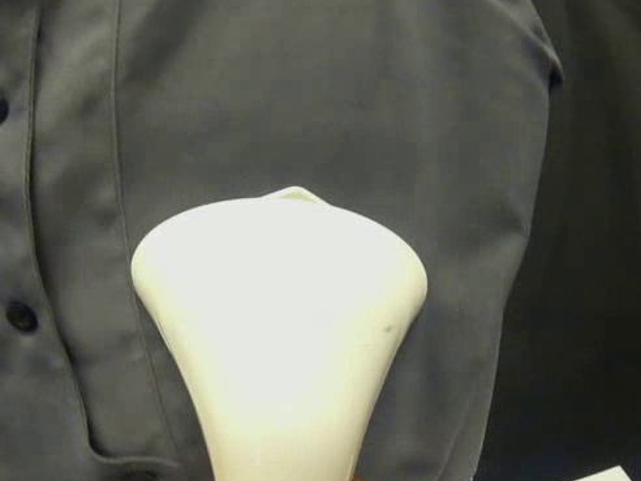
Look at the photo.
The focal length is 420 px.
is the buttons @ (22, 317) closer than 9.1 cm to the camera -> No
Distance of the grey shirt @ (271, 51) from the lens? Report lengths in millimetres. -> Approx. 168 mm
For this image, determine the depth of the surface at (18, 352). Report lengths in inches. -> Approx. 6.1 in
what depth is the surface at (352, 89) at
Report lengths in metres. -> Approx. 0.182 m
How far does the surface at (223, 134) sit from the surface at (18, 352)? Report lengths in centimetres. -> Approx. 15.0 cm
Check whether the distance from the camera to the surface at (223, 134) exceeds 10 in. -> No
